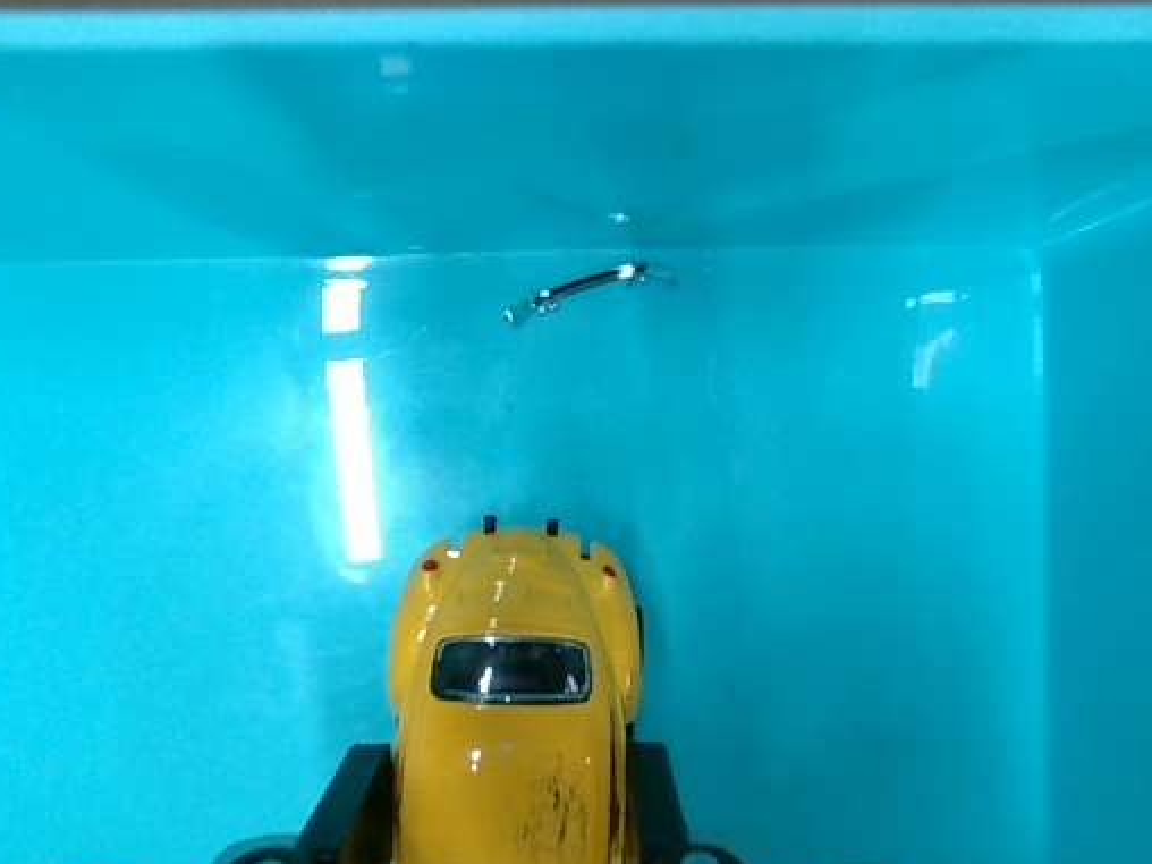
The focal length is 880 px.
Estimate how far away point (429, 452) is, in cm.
20.2
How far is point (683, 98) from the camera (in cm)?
12.4
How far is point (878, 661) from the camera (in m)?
0.209
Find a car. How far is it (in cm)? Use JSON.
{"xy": [515, 658], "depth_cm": 14.7}
